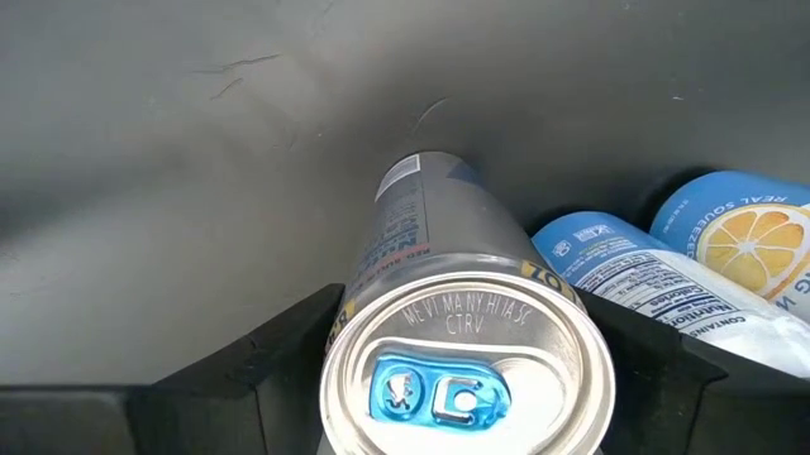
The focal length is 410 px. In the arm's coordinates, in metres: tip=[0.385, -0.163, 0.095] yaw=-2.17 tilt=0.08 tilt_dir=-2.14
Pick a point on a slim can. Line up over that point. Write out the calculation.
Slim can: pixel (462, 360)
Going straight down, the gripper lands at: (446, 303)
Error right in the picture ≈ -0.004 m
Error up in the picture ≈ 0.011 m, ignoring height (the point only appears below the landing spot because of the viewpoint)
Picture right, in the arm's axes = (cos(yaw), sin(yaw)) = (cos(-2.17), sin(-2.17)) = (-0.564, -0.826)
Picture up, in the arm's axes = (-sin(yaw), cos(yaw)) = (0.826, -0.564)
Move = error right × picture right + error up × picture up = -0.004 × (-0.564, -0.826) + 0.011 × (0.826, -0.564) = (0.011, -0.003) m
New position = tip + move = (0.385, -0.163) + (0.011, -0.003) = (0.396, -0.166) m
Length of the move = √(0.011² + (-0.003)²) = 0.011 m
Lined up to begin with (within 0.02 m)? 0.011 < 0.02, so yes
